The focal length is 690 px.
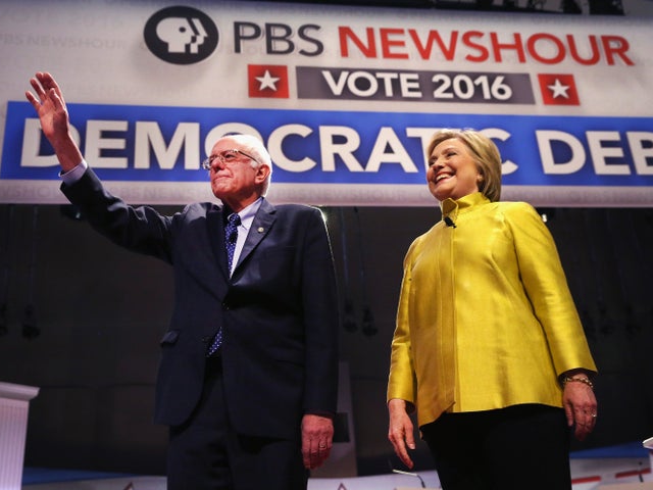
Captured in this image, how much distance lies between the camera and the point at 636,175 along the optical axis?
123 inches

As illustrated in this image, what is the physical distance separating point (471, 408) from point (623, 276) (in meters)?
7.60

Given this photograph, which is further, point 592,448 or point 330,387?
point 592,448

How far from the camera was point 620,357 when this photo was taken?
780 cm

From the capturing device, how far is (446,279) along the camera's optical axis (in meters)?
1.44

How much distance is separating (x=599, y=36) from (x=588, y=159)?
2.62ft

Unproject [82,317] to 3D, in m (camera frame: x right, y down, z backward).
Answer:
(-2.55, 0.76, -7.19)

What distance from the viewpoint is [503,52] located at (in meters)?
3.38

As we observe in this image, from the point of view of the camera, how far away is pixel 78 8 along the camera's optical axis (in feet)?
10.4

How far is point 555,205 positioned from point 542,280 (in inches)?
67.8

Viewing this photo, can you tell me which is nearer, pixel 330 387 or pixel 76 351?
pixel 330 387

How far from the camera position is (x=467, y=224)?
1.49 m

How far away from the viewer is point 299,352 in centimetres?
145

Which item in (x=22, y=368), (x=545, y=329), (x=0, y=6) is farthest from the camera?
(x=22, y=368)

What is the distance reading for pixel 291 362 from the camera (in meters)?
1.43

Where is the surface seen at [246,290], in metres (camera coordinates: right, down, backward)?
(-0.17, 0.09, -1.44)

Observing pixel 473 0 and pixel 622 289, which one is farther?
pixel 622 289

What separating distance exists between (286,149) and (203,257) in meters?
1.52

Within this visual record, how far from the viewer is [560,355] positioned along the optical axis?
51.0 inches

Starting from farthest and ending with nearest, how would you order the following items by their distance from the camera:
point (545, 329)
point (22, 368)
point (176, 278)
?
point (22, 368) → point (176, 278) → point (545, 329)

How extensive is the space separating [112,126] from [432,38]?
5.20 ft

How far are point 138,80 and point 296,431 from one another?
2147 millimetres

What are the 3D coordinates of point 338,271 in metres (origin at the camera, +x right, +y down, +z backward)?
(0.13, 0.29, -7.75)
